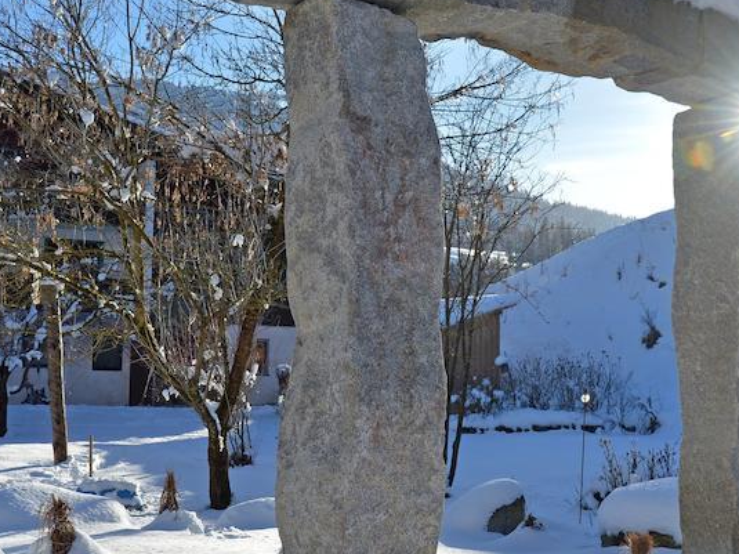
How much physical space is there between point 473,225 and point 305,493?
7.94 metres

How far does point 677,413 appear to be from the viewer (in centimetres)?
1628

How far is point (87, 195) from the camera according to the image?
8.74m

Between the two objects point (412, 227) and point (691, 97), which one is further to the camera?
point (691, 97)

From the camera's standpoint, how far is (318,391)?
3438mm

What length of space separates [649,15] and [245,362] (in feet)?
19.4

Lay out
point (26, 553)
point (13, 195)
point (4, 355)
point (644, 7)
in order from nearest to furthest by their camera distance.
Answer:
point (644, 7)
point (26, 553)
point (13, 195)
point (4, 355)

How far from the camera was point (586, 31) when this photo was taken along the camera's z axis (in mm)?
4160

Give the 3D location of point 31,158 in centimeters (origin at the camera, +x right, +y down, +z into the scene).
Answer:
(-469, -165, 1387)

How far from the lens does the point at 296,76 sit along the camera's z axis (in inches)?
143

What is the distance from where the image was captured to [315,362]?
136 inches

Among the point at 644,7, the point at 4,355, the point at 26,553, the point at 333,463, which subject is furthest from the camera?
the point at 4,355

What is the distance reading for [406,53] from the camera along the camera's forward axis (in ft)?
11.9

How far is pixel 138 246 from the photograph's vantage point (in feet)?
27.1

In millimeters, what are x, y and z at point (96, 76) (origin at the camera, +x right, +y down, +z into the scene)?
(-2503, -1833, 9179)

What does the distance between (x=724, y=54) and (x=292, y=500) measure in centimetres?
288

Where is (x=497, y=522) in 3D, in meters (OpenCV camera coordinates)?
(1.07, 2.06, 8.51)

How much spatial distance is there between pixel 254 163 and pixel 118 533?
3.45 m

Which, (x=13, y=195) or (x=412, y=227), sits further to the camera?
(x=13, y=195)

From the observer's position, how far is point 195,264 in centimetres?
902

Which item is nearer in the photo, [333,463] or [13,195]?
[333,463]

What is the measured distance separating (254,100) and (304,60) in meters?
6.36

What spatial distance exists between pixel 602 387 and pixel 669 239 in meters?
5.41
